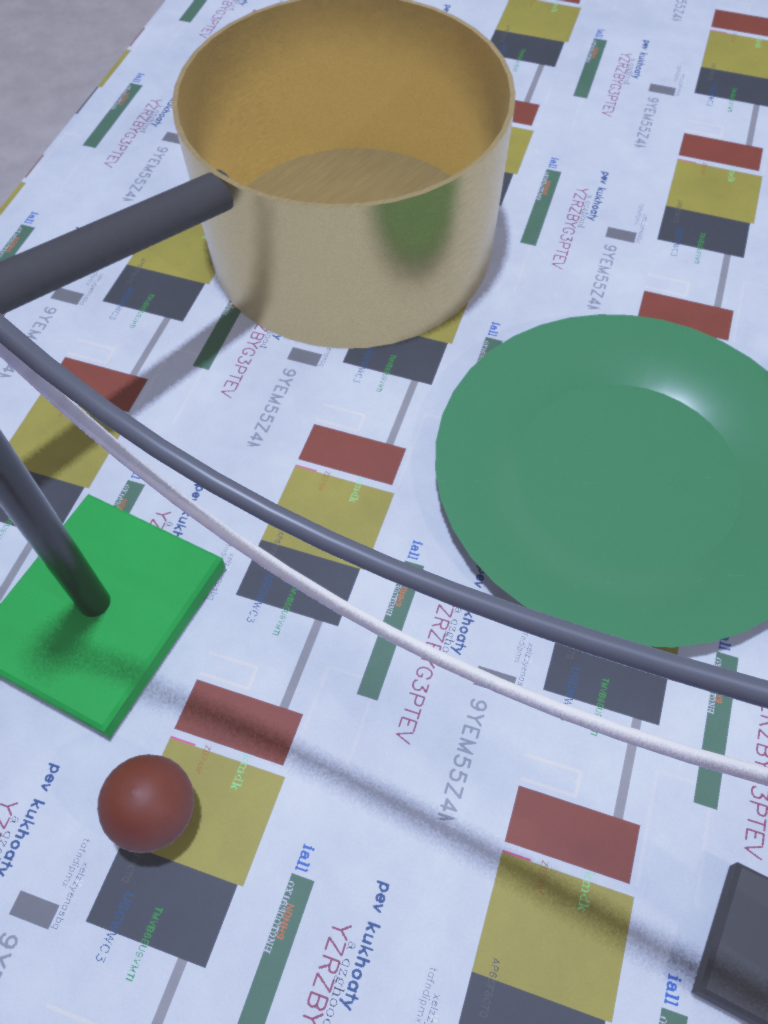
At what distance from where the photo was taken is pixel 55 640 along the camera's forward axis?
0.452 metres

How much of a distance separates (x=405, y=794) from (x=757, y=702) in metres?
0.251

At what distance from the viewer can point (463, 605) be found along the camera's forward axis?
0.239 meters

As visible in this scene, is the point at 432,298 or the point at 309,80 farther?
the point at 309,80

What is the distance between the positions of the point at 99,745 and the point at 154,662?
4.8cm

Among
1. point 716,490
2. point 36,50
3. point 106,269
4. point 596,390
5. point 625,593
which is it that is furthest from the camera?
point 36,50

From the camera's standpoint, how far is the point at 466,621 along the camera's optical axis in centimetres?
47.1

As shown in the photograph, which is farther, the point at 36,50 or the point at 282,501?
the point at 36,50

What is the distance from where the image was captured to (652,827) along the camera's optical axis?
0.417m

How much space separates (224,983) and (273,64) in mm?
543

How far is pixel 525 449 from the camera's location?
521 millimetres

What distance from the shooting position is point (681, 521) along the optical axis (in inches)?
19.50

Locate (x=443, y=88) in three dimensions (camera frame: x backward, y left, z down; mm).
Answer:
(-594, -40, -284)

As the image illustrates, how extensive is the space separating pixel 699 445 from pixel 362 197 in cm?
29.5

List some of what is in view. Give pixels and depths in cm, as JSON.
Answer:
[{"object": "plate", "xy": [615, 477], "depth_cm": 51.0}]

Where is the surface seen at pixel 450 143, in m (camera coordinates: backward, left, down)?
(-0.622, -0.047, -0.259)

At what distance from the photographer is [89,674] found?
0.442m

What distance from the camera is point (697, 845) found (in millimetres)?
412
